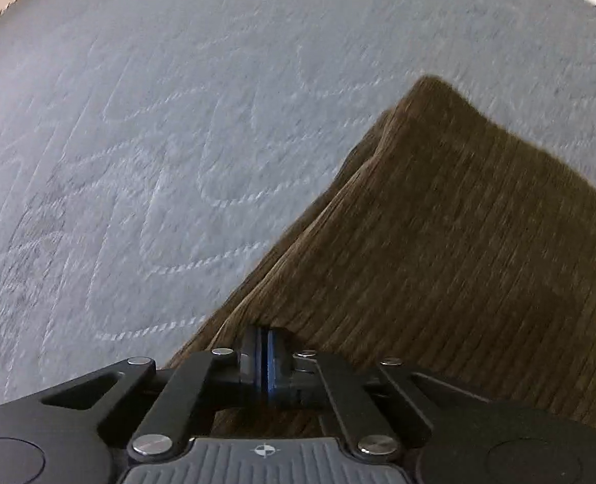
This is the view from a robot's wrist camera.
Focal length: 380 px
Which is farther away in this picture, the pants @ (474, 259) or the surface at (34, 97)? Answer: the surface at (34, 97)
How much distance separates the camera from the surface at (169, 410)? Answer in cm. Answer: 6.6 centimetres
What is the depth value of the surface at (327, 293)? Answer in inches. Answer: 5.4 inches
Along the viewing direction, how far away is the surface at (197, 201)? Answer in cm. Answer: 22.2 centimetres
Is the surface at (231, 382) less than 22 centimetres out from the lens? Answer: yes
